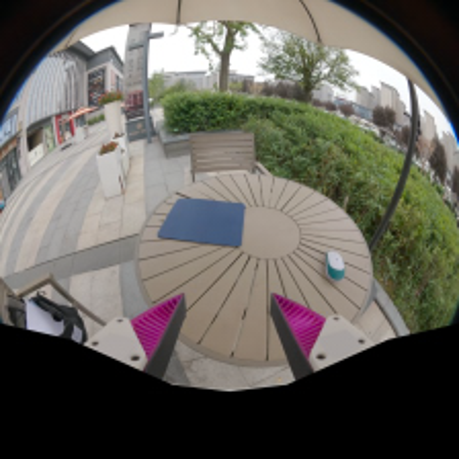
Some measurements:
**Question:** Give the depth of the round wooden slatted table at pixel [257, 267] relative to the camera.
[a] 0.21 m [b] 0.46 m
**Answer:** b

**Question:** Would a 0.1 m slot accommodate the dark blue mouse mat at pixel [203, 222] widthwise?
[a] No [b] Yes
**Answer:** a

**Question:** Guess how far the dark blue mouse mat at pixel [203, 222] is from the lens.
[a] 0.57 m [b] 2.18 m [c] 0.89 m [d] 1.40 m
**Answer:** a

**Question:** Camera distance of the white bin at pixel [111, 167]?
[a] 1.80 m [b] 3.63 m
**Answer:** a

**Question:** How far is the wooden chair at pixel [224, 152] to the dark blue mouse mat at pixel [203, 222]?
[a] 1.38 m [b] 0.82 m [c] 0.49 m [d] 2.30 m
**Answer:** b

**Question:** Given the paved terrace at pixel [82, 205] and the wooden chair at pixel [224, 152], return the one farther from the camera.
[a] the wooden chair [b] the paved terrace
**Answer:** b

